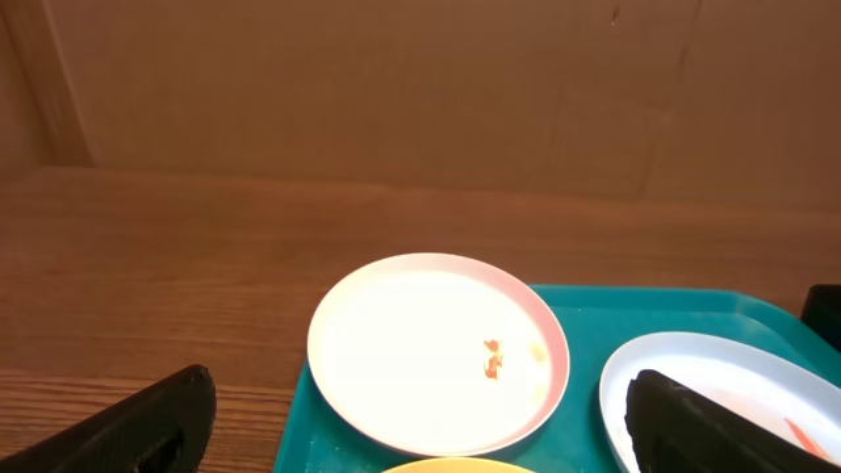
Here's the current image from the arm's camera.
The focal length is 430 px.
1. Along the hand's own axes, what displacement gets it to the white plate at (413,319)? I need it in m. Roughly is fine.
0.01 left / 0.14 down / 0.21 forward
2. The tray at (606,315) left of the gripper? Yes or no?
No
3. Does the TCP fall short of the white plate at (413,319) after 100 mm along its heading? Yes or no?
Yes
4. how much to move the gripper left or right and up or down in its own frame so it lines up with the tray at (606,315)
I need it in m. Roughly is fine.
0.17 right / 0.16 down
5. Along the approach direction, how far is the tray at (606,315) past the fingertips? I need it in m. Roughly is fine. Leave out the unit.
0.24
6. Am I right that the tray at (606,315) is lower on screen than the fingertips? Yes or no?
No
